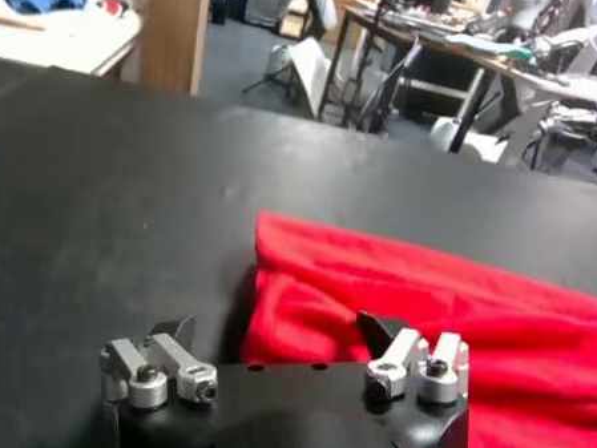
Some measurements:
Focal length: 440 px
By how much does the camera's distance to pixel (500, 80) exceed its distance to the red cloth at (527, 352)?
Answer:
269.2 cm
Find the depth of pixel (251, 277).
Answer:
28.1 cm
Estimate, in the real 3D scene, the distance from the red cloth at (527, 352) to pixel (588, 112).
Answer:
195.2 cm
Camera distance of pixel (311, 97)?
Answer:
310.5 cm
